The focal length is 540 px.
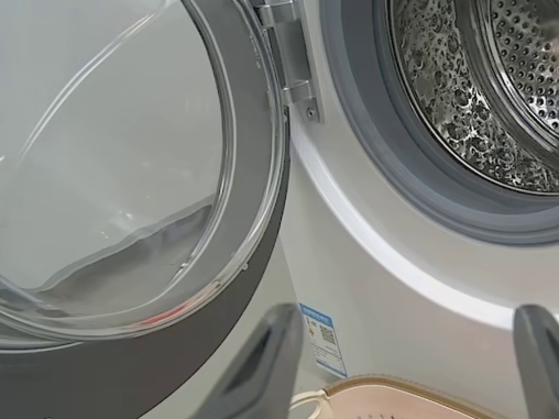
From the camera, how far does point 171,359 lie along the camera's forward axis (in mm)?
436

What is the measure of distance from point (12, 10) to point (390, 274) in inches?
14.11

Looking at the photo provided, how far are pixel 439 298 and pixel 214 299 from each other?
207 mm

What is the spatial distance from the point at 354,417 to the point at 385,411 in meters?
0.035

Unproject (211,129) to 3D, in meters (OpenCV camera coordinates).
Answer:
(-0.052, -0.062, 0.469)

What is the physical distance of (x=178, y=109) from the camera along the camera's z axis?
17.77 inches

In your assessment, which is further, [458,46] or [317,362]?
[317,362]

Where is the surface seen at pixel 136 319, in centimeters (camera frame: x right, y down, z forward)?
(-10.1, 7.9, 39.8)

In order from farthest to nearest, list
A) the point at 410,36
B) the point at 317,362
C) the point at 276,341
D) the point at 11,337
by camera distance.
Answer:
the point at 317,362 > the point at 410,36 > the point at 11,337 > the point at 276,341

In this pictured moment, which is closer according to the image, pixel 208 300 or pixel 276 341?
pixel 276 341

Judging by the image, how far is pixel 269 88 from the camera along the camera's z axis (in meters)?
0.502

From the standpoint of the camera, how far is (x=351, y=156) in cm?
54.5

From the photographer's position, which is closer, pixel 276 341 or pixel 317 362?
pixel 276 341

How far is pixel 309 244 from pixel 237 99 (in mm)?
209

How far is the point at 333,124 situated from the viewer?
54.5cm

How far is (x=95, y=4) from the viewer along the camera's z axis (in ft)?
1.327

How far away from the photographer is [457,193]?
47.3 centimetres

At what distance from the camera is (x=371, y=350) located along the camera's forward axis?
0.618 meters

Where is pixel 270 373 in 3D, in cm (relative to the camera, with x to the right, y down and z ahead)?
(-0.2, 2.9, 9.6)

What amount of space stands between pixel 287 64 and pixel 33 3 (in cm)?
21.9

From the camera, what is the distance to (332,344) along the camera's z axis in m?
0.686

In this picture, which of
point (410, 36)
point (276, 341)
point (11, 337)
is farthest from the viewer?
point (410, 36)

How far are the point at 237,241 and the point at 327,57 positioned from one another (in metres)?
0.182
